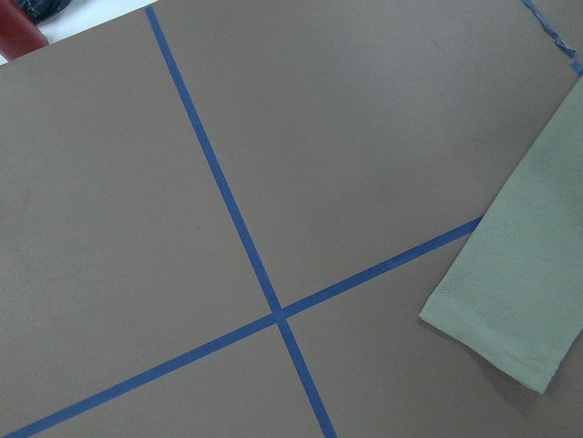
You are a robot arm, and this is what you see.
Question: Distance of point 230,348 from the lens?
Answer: 39.2 cm

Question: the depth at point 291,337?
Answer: 39.2 cm

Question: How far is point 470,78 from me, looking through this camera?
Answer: 45.6 cm

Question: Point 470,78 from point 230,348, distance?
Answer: 37.4 cm

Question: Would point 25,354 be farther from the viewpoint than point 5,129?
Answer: no

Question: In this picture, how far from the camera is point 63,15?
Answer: 62.1 cm

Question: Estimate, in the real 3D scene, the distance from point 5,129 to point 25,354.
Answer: 24.8 cm

